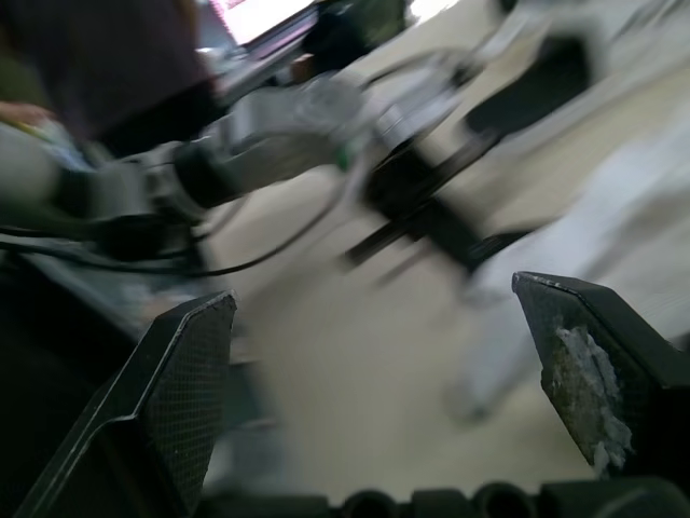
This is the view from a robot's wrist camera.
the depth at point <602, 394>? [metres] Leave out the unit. 0.069
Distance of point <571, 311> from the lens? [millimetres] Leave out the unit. 78
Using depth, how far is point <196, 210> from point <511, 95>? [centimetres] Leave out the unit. 29.9
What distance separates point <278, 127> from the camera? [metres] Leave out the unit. 0.288
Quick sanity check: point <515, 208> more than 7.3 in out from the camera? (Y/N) Y
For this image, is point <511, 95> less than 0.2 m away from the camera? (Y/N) N
